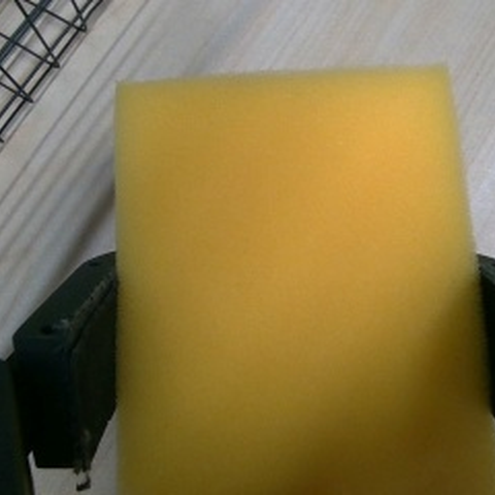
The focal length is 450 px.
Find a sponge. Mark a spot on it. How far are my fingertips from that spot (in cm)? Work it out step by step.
Where the fingertips would meet: pixel (289, 277), depth ≈ 11.4 cm
Sponge: pixel (293, 279), depth ≈ 8.0 cm
Ahead = object depth - fingertip depth = 8.0 - 11.4 = -3.4 cm
Right of the fingertips ≈ -0.2 cm
Down from the fingertips ≈ -0.2 cm
Distance = sqrt(ahead^2 + right^2 + down^2) = sqrt((-3.4)^2 + (-0.2)^2 + (-0.2)^2) = 3.4 cm
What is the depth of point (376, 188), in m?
0.082
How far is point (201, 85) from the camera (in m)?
0.085
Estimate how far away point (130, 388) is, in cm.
8.0
